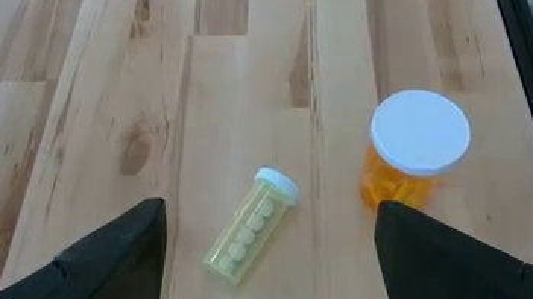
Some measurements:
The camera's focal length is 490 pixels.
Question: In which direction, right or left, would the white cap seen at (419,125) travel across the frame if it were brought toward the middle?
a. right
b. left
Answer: b. left

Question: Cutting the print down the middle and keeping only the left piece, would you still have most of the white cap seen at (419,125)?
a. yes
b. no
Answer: b. no

